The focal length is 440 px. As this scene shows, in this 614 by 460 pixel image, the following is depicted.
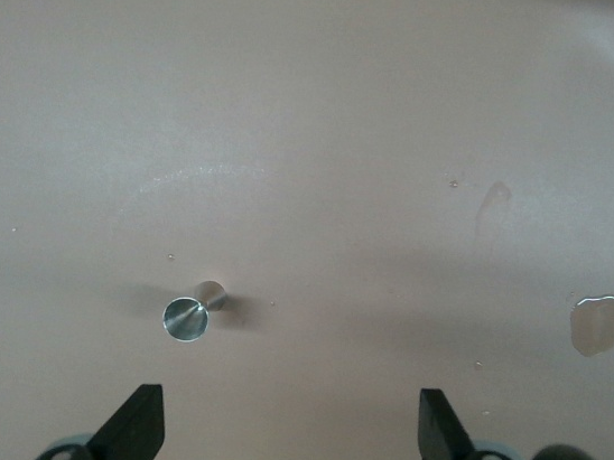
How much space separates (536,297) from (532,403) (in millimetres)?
149

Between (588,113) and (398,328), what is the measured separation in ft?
1.236

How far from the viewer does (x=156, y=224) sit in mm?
569

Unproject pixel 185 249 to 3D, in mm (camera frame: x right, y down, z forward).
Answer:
(-158, 25, 570)

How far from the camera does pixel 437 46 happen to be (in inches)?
21.90

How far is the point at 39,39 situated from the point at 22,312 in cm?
35.1

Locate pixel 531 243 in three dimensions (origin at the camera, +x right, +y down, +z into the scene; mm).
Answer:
(299, 18, 568)

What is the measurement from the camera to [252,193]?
0.566 metres

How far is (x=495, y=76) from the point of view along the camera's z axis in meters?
0.558

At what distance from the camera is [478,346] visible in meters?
0.576

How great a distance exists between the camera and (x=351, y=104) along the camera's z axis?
22.05 inches

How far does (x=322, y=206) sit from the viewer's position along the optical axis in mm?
567

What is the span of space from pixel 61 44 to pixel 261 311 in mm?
423

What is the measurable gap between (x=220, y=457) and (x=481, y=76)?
2.017 feet

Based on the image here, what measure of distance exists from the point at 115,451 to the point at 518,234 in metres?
0.564

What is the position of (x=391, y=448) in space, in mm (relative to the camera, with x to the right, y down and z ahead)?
(117, 301, 583)

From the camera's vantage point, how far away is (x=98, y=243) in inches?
22.47

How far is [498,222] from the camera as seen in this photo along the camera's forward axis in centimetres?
56.7
